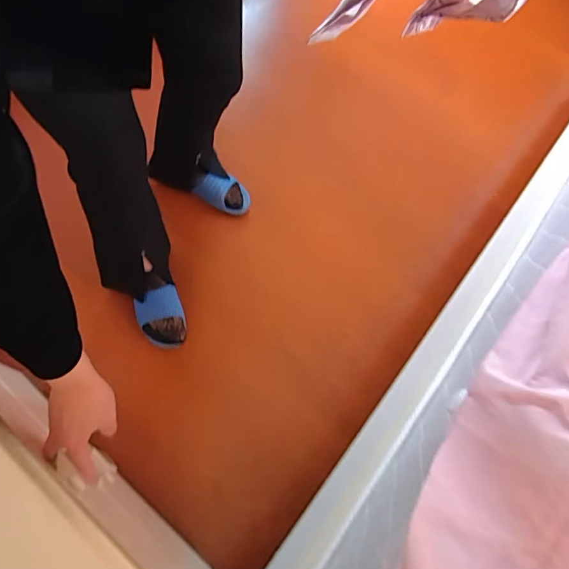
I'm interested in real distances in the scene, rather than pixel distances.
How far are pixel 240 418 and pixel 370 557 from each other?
444 mm

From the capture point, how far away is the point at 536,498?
1.512 feet

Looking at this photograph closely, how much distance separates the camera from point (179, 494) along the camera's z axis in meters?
0.837

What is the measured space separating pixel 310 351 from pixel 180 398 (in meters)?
0.323

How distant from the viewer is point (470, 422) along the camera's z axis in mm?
529

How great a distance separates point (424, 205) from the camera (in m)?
1.481

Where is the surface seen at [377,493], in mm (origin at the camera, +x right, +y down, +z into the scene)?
(125, 288, 647)

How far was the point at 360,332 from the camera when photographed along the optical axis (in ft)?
3.692

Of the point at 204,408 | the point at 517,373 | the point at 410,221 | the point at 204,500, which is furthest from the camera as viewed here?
the point at 410,221

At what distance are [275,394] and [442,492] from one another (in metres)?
0.544

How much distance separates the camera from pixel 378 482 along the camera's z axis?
66.6 centimetres

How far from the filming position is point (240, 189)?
1066mm

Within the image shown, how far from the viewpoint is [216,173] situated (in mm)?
1022

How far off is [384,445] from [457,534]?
279mm

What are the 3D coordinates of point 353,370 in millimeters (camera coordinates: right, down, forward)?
(151, 191, 1021)

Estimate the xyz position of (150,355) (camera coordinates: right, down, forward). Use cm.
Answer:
(-29.9, 15.5, 95.2)

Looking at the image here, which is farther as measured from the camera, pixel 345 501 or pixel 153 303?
pixel 153 303

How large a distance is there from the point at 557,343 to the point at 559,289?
3.32 inches

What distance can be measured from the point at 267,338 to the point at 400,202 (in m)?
0.759

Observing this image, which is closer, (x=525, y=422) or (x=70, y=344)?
(x=70, y=344)

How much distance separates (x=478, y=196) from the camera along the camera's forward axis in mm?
1417

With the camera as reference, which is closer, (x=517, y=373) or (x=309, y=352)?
(x=517, y=373)

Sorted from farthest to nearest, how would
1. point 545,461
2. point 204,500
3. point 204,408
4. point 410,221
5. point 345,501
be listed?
point 410,221 > point 204,408 > point 204,500 > point 345,501 > point 545,461
